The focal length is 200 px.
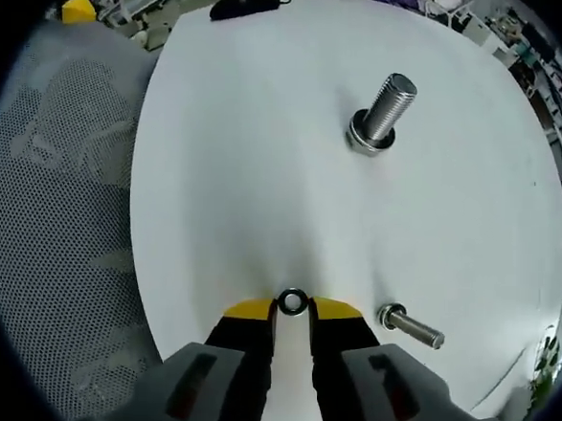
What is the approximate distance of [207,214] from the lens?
13.5 centimetres

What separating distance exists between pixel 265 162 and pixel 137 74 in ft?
0.827

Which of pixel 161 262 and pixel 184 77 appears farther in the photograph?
pixel 184 77

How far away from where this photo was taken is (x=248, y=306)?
91 millimetres

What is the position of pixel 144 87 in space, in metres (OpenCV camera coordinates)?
(-0.180, -0.161, 0.183)

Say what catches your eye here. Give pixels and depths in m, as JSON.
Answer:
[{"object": "washer", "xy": [292, 302], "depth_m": 0.121}, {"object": "table", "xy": [252, 173], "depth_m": 0.140}]

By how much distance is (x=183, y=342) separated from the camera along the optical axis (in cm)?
11.7

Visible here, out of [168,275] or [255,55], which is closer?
[168,275]

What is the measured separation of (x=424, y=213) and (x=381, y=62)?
0.179 metres

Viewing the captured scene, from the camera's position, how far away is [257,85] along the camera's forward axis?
158 millimetres

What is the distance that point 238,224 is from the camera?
0.133 m

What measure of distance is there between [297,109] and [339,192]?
0.077 meters

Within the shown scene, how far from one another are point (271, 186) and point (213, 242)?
0.056 m

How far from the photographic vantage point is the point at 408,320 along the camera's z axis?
9.0 centimetres

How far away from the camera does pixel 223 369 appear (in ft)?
0.146

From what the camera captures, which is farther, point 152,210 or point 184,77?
point 184,77

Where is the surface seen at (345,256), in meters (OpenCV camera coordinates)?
(0.042, 0.031, 0.128)

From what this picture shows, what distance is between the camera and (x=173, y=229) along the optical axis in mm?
134
